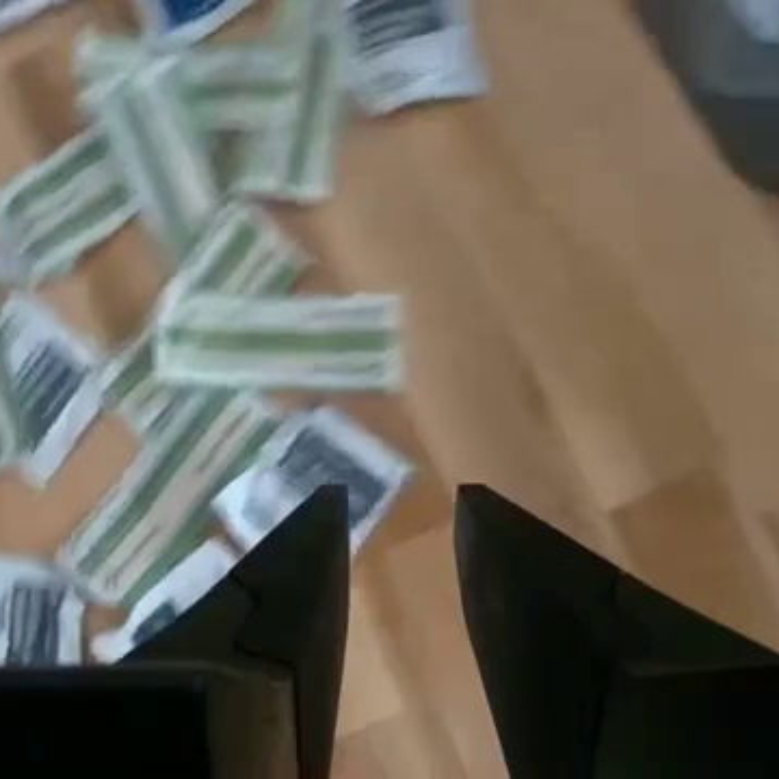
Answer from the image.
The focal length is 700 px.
Relative to my fingers, the green-and-white bandage strip at pixel (x=141, y=531) is on my left.
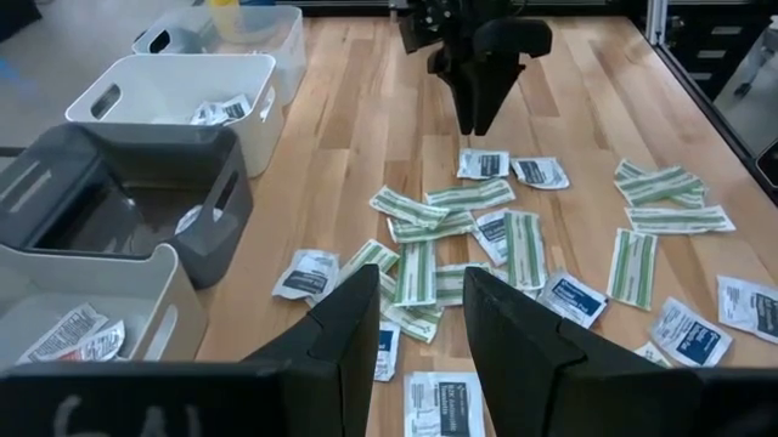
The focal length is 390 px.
Relative to my fingers, the green-and-white bandage strip at pixel (x=479, y=196) is on my right.
